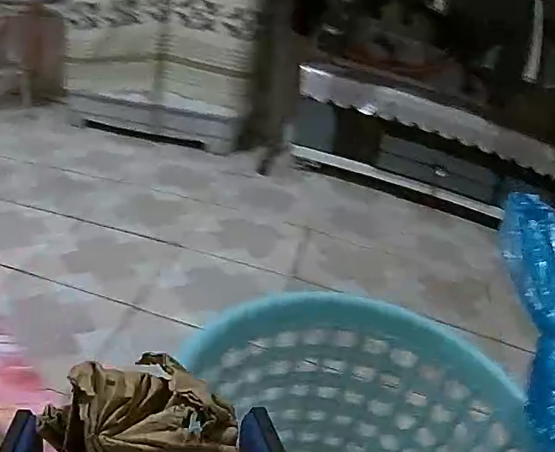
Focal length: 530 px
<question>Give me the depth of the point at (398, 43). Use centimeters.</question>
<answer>About 215.1 centimeters from the camera.</answer>
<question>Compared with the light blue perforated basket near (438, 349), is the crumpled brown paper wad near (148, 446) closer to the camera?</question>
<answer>Yep.</answer>
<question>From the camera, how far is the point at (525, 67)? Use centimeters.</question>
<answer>Estimated at 163.1 centimeters.</answer>
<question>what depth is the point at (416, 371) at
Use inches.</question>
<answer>That's 14.4 inches.</answer>
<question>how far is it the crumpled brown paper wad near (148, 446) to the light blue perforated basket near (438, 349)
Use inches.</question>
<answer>Close to 11.5 inches.</answer>
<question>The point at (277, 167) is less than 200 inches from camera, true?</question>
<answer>Yep.</answer>
